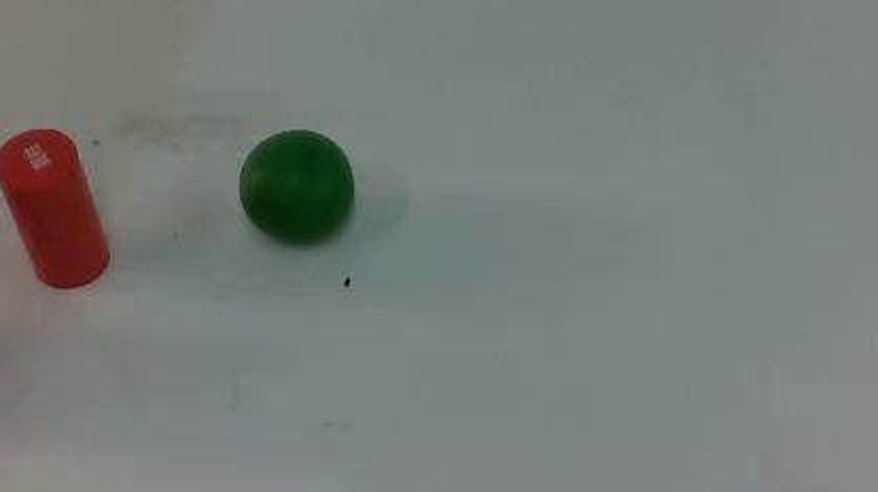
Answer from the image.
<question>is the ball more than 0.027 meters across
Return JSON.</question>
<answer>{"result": true}</answer>
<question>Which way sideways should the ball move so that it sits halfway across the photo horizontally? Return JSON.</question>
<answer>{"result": "right"}</answer>
